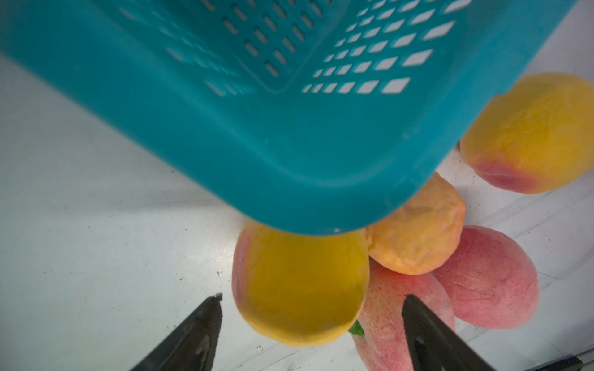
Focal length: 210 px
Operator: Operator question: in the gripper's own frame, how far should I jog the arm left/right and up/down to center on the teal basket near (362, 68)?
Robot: The gripper should go 0.9 inches to the right and 3.5 inches up.
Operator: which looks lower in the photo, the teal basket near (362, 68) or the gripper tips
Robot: In the photo, the gripper tips appear lower than the teal basket near (362, 68).
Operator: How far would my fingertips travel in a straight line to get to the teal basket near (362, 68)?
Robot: 3.9 inches from the fingertips.
